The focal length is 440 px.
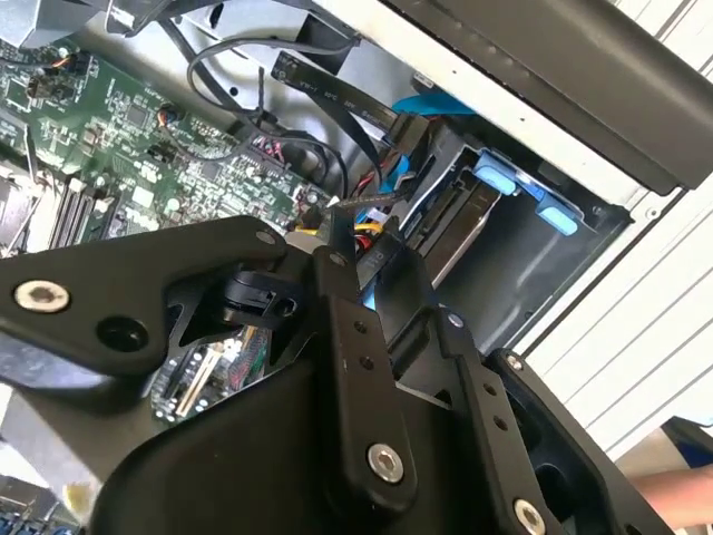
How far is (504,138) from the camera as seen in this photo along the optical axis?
0.547 ft

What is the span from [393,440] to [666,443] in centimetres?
61.5

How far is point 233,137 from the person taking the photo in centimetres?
30.0

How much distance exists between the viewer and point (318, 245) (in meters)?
0.119

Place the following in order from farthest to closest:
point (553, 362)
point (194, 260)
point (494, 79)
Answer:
point (553, 362)
point (494, 79)
point (194, 260)

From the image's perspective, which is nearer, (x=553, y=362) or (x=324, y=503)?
(x=324, y=503)

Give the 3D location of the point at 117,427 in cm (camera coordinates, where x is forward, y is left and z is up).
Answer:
(6.4, 3.5, -2.3)

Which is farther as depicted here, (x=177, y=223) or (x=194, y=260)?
(x=177, y=223)

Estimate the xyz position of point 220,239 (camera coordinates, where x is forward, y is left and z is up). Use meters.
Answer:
(0.097, 0.030, 0.006)

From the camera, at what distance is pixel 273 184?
1.025ft

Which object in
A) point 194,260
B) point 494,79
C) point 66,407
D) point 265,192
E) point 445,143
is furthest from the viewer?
point 265,192

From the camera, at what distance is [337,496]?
61mm

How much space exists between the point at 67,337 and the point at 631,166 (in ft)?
0.557

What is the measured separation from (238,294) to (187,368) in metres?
0.316

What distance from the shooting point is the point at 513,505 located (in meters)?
0.067

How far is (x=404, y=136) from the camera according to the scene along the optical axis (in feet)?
0.474

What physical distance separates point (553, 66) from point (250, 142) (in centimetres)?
20.8

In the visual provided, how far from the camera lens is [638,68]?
0.462ft

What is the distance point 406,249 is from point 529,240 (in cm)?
11.3

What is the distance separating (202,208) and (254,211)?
0.039 m

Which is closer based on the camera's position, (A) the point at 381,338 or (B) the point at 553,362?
(A) the point at 381,338

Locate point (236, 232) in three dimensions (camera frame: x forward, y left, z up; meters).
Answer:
(0.103, 0.028, 0.008)

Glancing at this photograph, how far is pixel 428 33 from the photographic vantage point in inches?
5.42
